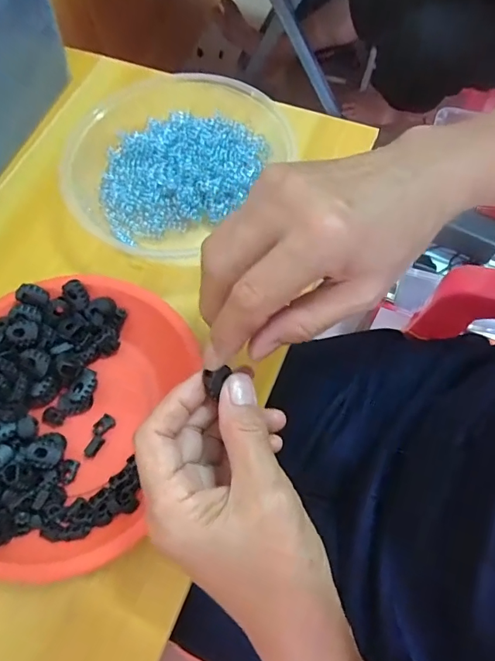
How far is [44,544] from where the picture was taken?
0.268m

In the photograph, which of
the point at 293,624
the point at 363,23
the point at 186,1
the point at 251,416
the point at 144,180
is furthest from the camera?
the point at 186,1

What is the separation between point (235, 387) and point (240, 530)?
2.66 inches

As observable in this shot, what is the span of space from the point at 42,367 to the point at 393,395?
28.8cm

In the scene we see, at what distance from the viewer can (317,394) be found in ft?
1.380

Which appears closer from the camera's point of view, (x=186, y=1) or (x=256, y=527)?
(x=256, y=527)

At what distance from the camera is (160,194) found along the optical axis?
0.374m

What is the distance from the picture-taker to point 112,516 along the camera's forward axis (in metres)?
0.274

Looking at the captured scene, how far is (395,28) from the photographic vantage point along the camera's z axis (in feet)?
3.315

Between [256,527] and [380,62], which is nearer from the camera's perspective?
[256,527]

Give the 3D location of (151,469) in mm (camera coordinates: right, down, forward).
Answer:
(-44, 63, 199)

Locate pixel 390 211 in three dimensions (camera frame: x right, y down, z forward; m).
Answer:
(0.064, -0.053, 0.196)

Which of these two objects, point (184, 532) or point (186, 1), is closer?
point (184, 532)

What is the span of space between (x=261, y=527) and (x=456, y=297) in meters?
0.312

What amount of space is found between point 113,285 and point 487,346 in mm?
348

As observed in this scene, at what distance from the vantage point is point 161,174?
0.377 metres

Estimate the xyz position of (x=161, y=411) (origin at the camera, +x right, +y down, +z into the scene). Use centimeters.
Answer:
(-4.1, 3.9, 21.2)

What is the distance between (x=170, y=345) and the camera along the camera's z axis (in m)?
0.313

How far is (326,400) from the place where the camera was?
0.418 meters

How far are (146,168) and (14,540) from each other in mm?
297

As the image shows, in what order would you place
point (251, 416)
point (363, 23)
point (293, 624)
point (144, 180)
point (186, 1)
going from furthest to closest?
point (186, 1) > point (363, 23) > point (144, 180) > point (251, 416) > point (293, 624)

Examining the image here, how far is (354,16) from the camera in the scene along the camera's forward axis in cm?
103.5

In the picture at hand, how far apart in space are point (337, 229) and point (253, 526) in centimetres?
13.1
